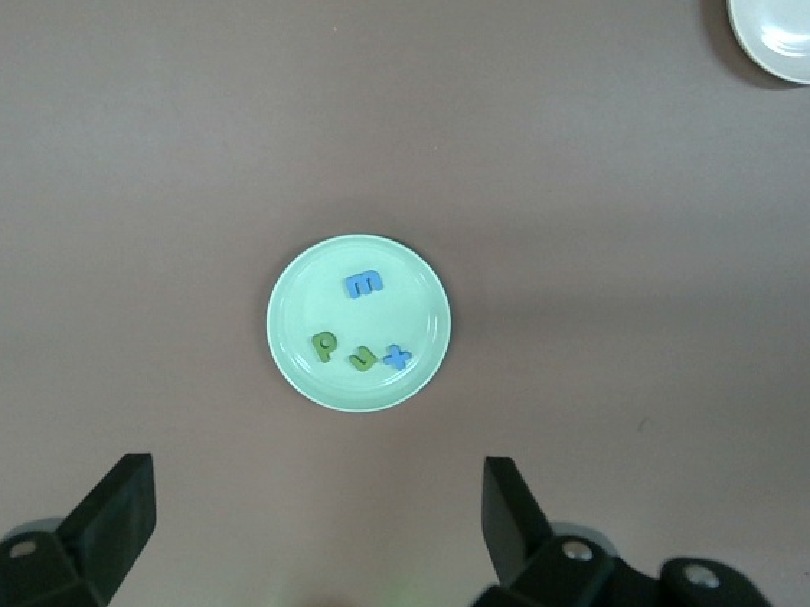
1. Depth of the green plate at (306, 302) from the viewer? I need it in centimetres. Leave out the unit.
62.4
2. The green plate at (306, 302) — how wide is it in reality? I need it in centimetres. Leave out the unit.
20.0
